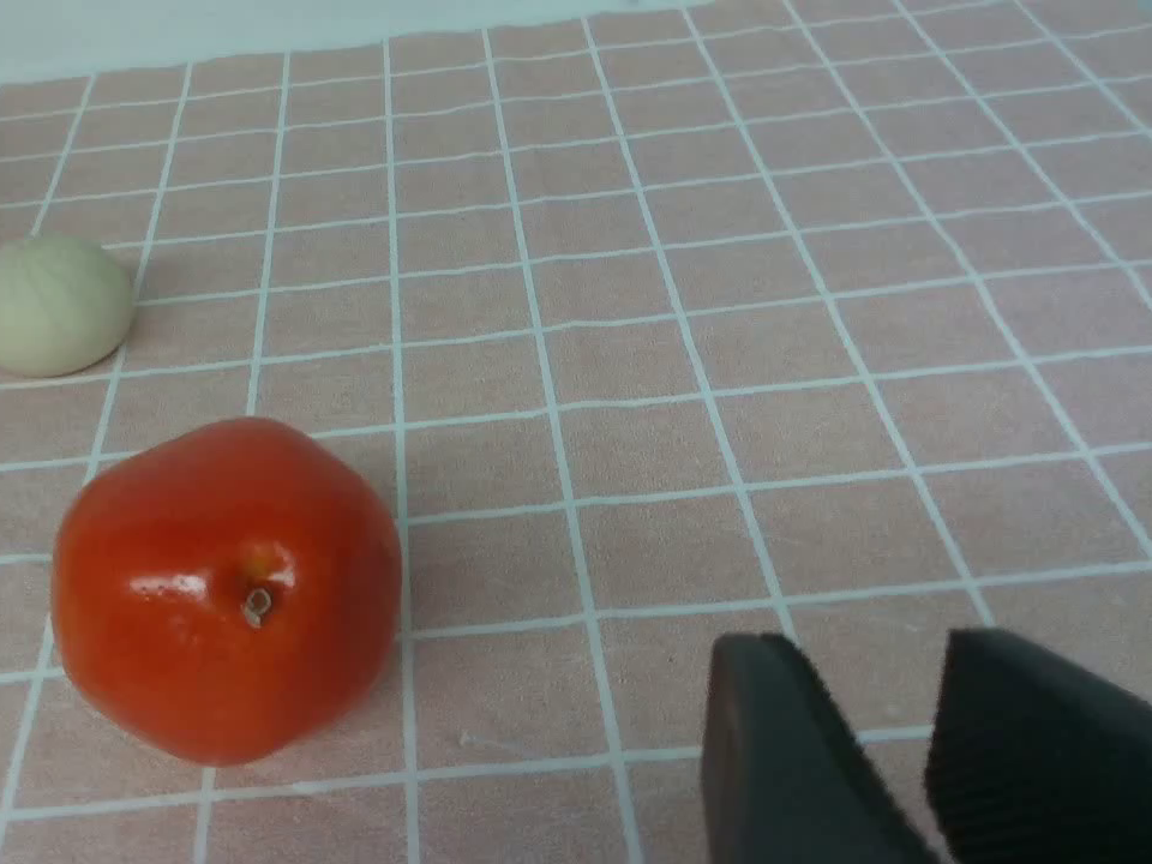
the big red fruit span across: 78mm.
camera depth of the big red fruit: 220mm.
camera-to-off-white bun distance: 361mm.
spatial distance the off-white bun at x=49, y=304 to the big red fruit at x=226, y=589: 181mm.
